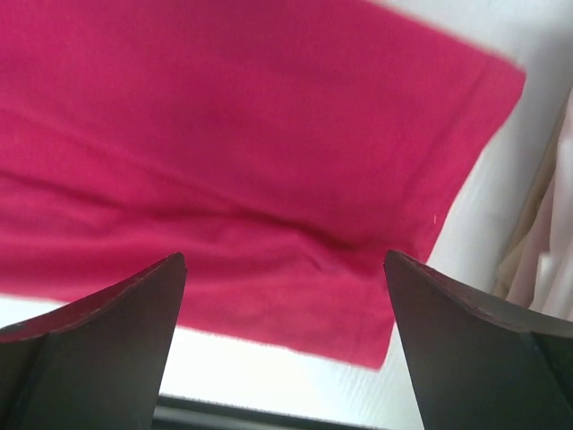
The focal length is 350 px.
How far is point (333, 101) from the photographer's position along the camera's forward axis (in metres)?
0.175

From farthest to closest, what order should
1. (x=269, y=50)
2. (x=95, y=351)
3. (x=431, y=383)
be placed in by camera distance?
(x=269, y=50) > (x=431, y=383) > (x=95, y=351)

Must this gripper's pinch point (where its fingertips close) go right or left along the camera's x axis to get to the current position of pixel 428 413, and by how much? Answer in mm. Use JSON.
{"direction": "right", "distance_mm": 45}

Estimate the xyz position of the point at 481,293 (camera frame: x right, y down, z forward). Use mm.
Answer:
(54, 20, 97)

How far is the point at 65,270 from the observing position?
207 millimetres

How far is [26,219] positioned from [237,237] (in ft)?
0.389

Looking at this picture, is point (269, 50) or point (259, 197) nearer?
point (269, 50)

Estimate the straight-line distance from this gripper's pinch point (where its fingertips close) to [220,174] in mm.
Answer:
67

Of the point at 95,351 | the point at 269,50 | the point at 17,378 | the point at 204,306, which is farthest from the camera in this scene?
the point at 204,306

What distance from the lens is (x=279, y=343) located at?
23.6 centimetres

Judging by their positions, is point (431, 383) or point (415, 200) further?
point (415, 200)

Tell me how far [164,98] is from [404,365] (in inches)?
9.17

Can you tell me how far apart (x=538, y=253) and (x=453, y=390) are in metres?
0.131

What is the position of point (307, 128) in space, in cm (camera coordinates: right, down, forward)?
(1.0, -4.7, 18.0)

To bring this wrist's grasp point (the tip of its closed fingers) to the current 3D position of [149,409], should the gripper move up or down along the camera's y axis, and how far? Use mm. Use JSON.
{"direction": "down", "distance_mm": 43}

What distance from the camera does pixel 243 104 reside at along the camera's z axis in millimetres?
175

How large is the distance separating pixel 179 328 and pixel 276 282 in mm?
75

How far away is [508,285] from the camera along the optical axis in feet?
0.687

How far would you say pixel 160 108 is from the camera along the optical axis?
0.572ft

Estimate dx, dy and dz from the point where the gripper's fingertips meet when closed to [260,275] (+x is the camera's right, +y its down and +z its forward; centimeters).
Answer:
(-1.5, 1.6, 6.3)

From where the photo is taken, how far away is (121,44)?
6.41 inches

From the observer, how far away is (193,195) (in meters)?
0.193

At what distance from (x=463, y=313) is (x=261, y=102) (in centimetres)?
13.3

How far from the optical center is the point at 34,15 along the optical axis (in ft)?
0.516

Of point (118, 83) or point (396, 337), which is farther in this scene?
point (396, 337)

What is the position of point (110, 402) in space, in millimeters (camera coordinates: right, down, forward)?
(-45, 46, 87)
